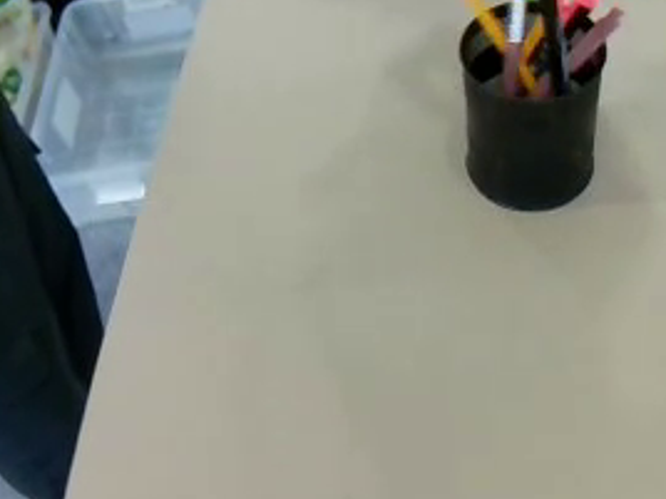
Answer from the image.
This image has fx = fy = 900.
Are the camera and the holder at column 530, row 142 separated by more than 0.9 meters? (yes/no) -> No.
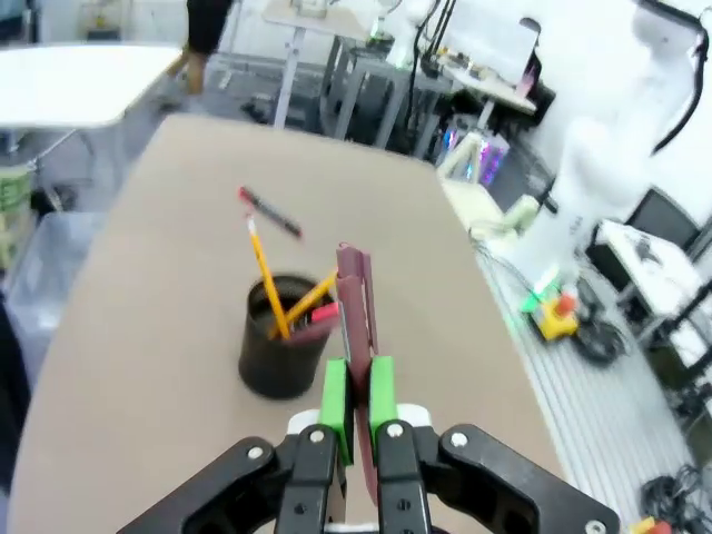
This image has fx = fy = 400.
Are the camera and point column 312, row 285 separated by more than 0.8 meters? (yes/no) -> No.
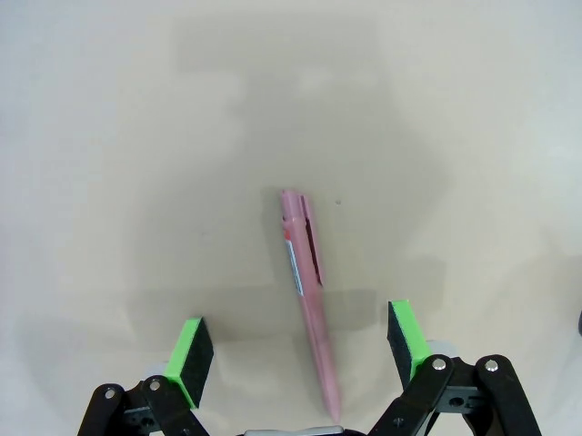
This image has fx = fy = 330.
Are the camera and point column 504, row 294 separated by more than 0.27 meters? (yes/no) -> No.
